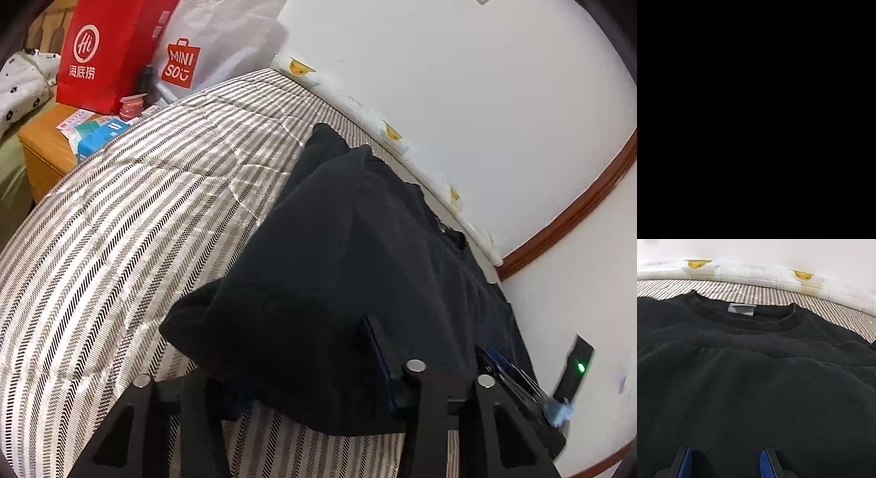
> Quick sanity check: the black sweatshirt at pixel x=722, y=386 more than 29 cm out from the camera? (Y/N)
N
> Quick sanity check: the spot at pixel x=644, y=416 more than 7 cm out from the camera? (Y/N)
Y
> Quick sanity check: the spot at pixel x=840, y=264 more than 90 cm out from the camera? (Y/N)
N
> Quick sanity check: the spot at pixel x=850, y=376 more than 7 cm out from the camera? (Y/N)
Y
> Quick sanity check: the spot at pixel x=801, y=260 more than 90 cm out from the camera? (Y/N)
N
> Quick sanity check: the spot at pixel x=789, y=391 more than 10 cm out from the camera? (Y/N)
Y
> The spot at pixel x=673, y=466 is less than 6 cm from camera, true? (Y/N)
N
